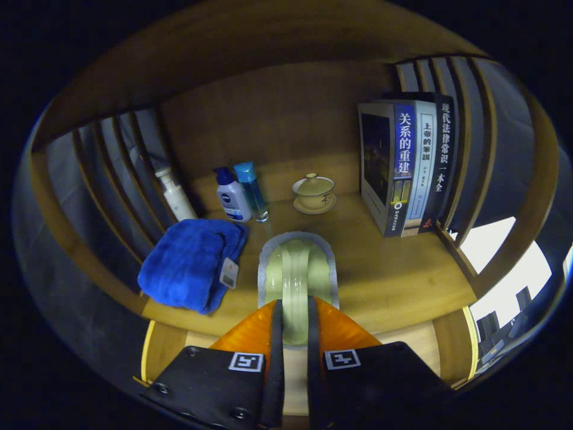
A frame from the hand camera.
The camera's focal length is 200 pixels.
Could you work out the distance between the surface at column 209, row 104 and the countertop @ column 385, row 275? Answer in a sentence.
In the real scene, the surface at column 209, row 104 and the countertop @ column 385, row 275 are separated by 53 cm, point to point.
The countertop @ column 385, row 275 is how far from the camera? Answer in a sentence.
The camera sees the countertop @ column 385, row 275 at a depth of 26 cm.
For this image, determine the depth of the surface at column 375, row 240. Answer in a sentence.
From the viewpoint of this photo, the surface at column 375, row 240 is 33 cm away.
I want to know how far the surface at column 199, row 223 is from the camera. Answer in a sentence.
The surface at column 199, row 223 sits 35 cm from the camera.
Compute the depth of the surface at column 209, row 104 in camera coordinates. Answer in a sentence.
The surface at column 209, row 104 has a depth from the camera of 36 cm.
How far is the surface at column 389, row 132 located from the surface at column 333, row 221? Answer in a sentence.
Between the surface at column 389, row 132 and the surface at column 333, row 221, the distance is 24 cm.
